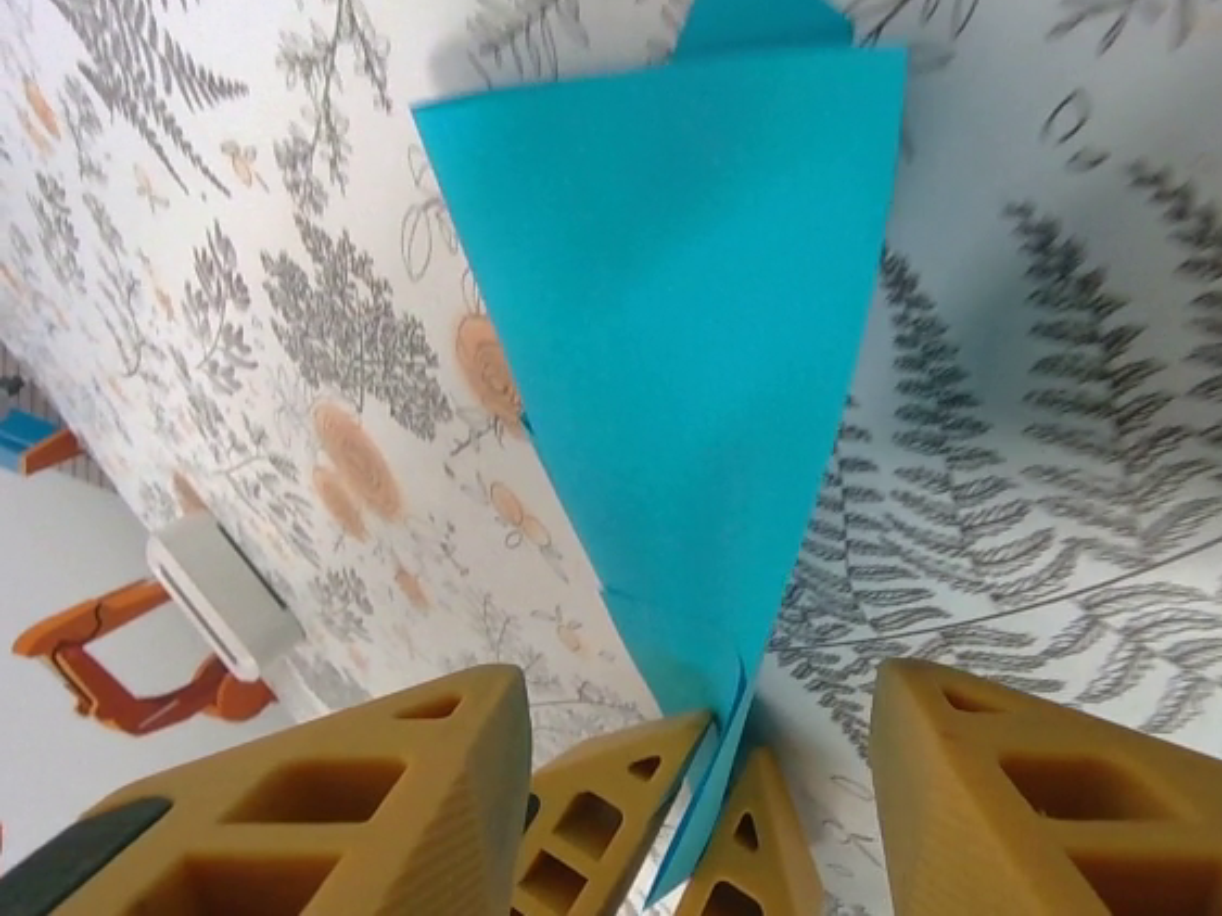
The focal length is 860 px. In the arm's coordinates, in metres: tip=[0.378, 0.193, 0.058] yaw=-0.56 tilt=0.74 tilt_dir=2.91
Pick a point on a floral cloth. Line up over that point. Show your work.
Floral cloth: pixel (1108, 491)
Where the gripper would land: (902, 492)
Error right in the picture: about 0.024 m
Error up in the picture: about 0.014 m
Picture right, in the arm's axes = (cos(yaw), sin(yaw)) = (cos(-0.56), sin(-0.56)) = (0.847, -0.531)
Picture up, in the arm's axes = (-sin(yaw), cos(yaw)) = (0.531, 0.847)
Move = error right * picture right + error up * picture up = 0.024 * (0.847, -0.531) + 0.014 * (0.531, 0.847) = (0.028, -0.001) m
Target = tip + move = (0.378, 0.193) + (0.028, -0.001) = (0.406, 0.192) m
Distance to move = sqrt(0.028^2 + (-0.001)^2) = 0.028 m
Lined up before moving (within 0.02 m)? 0.028 >= 0.02, so no
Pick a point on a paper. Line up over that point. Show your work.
Paper: pixel (673, 222)
Where the gripper would land: (902, 492)
Error right in the picture: about -0.037 m
Error up in the picture: about 0.030 m
Picture right, in the arm's axes = (cos(yaw), sin(yaw)) = (cos(-0.56), sin(-0.56)) = (0.847, -0.531)
Picture up, in the arm's axes = (-sin(yaw), cos(yaw)) = (0.531, 0.847)
Move = error right * picture right + error up * picture up = -0.037 * (0.847, -0.531) + 0.030 * (0.531, 0.847) = (-0.015, 0.045) m
Target = tip + move = (0.378, 0.193) + (-0.015, 0.045) = (0.363, 0.238) m
Distance to move = sqrt((-0.015)^2 + 0.045^2) = 0.047 m
Lined up before moving (within 0.02 m)? 0.047 >= 0.02, so no
